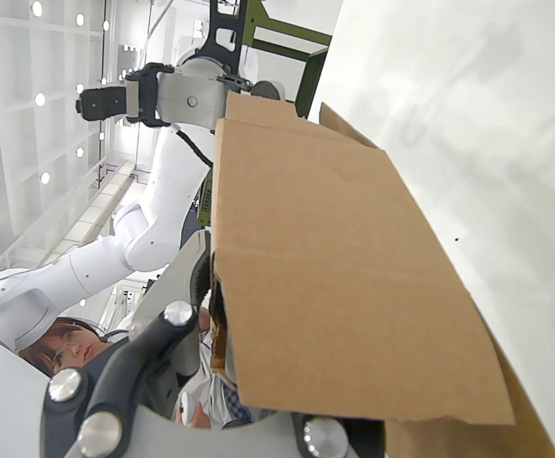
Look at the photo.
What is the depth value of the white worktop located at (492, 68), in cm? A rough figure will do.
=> 26 centimeters.
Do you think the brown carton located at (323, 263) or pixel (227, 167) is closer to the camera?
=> That's the brown carton located at (323, 263).
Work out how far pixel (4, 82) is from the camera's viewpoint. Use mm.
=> The camera is 3494 millimeters from pixel (4, 82).
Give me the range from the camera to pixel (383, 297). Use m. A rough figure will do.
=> 0.08 meters or so.
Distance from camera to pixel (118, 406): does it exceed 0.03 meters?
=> yes
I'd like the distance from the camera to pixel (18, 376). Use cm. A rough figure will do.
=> Roughly 32 centimeters.
